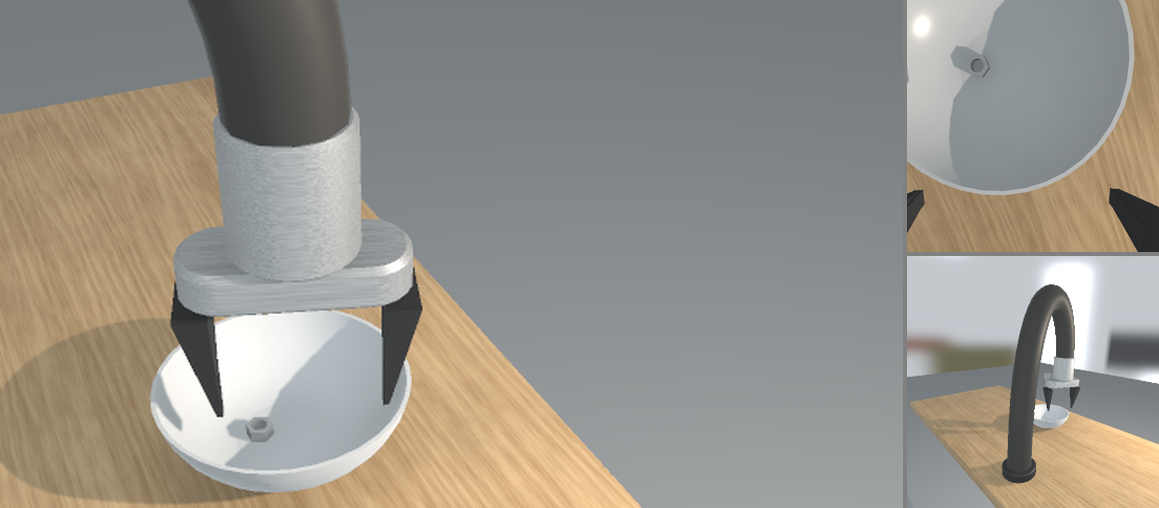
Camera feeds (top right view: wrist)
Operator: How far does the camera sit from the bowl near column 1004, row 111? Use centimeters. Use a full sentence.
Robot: Measured from the camera, the bowl near column 1004, row 111 is 18.1 centimeters away.
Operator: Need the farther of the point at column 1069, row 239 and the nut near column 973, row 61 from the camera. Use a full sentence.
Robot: Of the point at column 1069, row 239 and the nut near column 973, row 61, the camera is farther from the point at column 1069, row 239.
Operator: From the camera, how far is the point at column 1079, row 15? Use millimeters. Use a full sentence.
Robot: Looking through the camera, the point at column 1079, row 15 is about 152 millimeters away.
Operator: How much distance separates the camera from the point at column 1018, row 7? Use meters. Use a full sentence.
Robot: The camera is separated from the point at column 1018, row 7 by 0.163 meters.
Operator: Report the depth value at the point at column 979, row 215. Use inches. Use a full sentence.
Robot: From the viewpoint of this photo, the point at column 979, row 215 is 7.9 inches away.
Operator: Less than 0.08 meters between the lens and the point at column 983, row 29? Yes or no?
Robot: No.
